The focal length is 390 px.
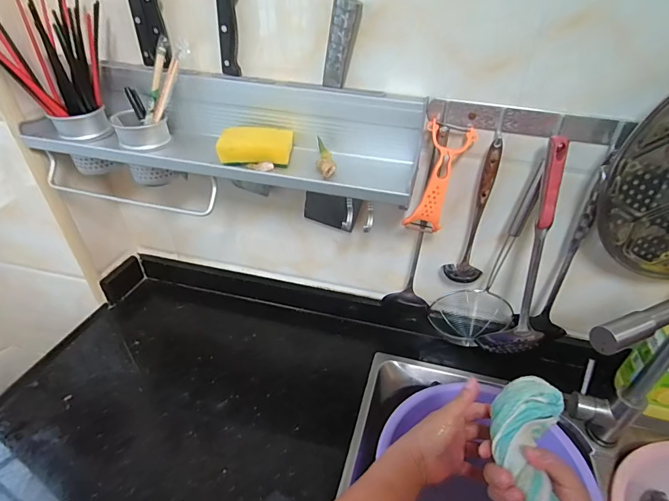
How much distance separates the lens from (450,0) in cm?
48.0

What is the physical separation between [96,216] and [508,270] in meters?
0.775

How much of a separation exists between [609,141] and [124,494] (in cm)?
82.1

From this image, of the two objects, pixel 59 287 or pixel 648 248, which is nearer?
pixel 648 248

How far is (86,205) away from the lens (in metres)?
0.770

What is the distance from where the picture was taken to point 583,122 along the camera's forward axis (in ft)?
1.639

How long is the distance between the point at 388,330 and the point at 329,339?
0.413 ft

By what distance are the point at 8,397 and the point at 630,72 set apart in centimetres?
105.5

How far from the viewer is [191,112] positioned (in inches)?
24.90

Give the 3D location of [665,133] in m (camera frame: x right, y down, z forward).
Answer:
(0.396, -0.140, 0.439)

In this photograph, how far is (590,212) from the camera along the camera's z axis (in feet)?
1.725

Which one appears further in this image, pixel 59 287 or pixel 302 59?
pixel 59 287

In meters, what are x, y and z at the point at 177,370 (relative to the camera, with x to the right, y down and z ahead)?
(-0.278, 0.217, 0.710)

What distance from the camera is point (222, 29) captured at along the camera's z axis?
22.07 inches

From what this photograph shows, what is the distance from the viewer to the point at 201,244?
83.4cm

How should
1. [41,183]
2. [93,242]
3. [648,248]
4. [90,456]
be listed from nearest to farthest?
[648,248] < [90,456] < [41,183] < [93,242]

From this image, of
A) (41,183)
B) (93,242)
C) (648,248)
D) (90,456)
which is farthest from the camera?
(93,242)

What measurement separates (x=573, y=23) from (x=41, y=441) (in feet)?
3.033

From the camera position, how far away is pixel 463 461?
0.428 metres

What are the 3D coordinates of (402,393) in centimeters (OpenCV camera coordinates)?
(13.1, 27.5, 71.5)

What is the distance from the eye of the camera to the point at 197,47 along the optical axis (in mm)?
599

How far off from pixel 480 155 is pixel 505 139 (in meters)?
0.043
